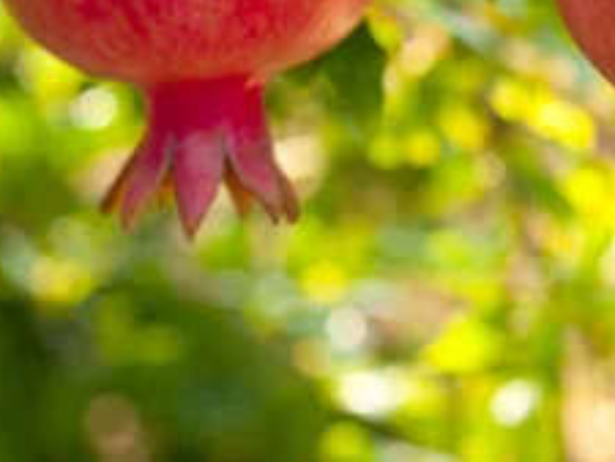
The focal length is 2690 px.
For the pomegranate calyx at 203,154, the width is 3.8 cm.
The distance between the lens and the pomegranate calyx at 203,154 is 58.8 cm.
